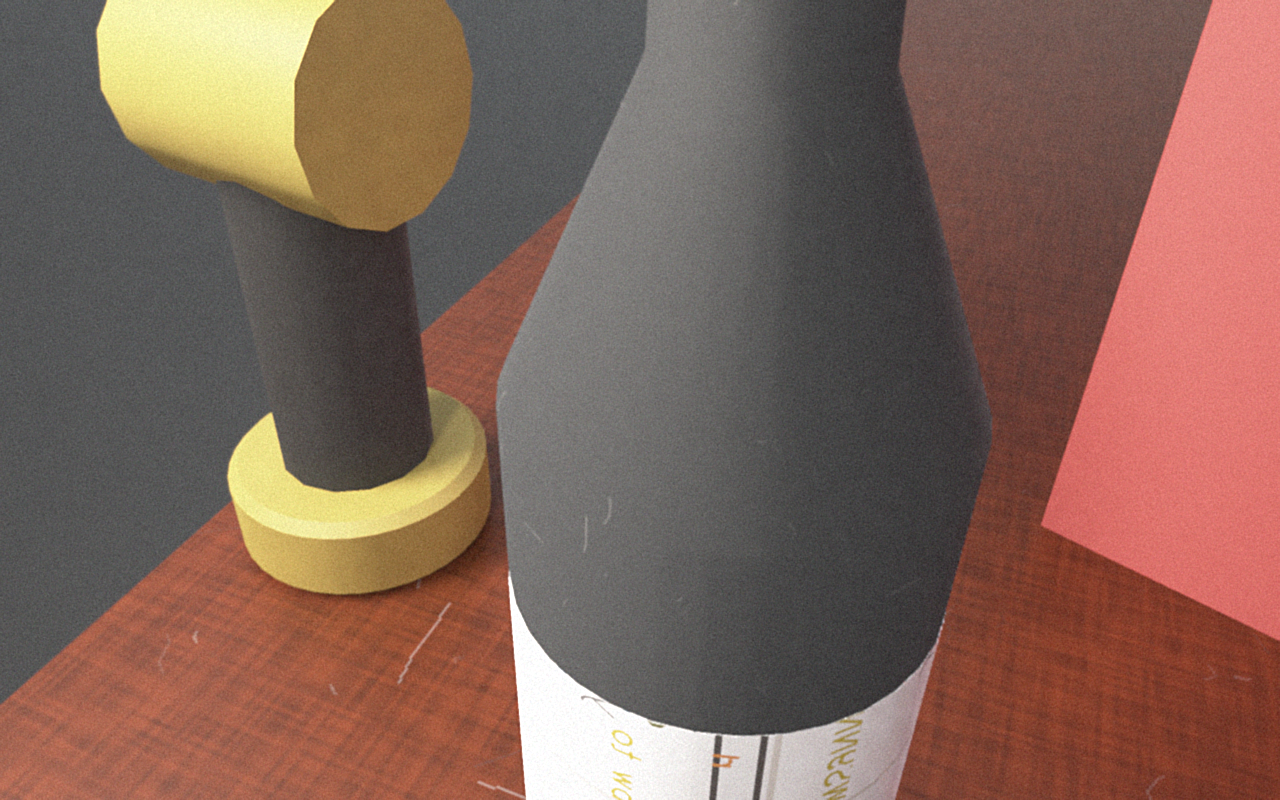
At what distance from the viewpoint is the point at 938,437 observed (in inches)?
5.27

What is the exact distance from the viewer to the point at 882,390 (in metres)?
0.127

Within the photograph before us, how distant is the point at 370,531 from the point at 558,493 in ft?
0.772

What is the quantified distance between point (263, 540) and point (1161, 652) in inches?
12.60

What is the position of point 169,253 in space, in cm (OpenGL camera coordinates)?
(-108.6, 33.8, -235.2)

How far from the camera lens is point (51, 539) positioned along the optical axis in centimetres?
157.6

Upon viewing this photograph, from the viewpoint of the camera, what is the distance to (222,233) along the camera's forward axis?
2439 millimetres

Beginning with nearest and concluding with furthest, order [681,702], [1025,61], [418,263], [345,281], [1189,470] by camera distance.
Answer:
[681,702] < [345,281] < [1189,470] < [1025,61] < [418,263]

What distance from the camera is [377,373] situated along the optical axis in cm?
34.5

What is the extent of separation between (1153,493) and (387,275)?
282 millimetres

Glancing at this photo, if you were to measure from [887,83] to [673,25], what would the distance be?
0.087ft

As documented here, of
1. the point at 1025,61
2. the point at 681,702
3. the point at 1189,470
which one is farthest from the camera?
the point at 1025,61

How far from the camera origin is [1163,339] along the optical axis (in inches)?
13.57

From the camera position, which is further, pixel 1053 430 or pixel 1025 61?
pixel 1025 61

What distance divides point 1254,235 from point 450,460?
0.279 meters

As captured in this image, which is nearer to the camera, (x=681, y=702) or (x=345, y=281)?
(x=681, y=702)

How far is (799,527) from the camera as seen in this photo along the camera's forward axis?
128 millimetres

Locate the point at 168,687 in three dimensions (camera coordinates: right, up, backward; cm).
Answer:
(-15.6, -9.5, -33.8)

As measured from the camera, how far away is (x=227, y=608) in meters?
0.367

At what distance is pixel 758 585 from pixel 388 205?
212mm

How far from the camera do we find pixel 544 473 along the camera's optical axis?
138mm

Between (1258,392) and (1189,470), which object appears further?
(1189,470)

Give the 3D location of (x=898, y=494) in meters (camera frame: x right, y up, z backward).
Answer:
(0.033, -0.012, -0.131)
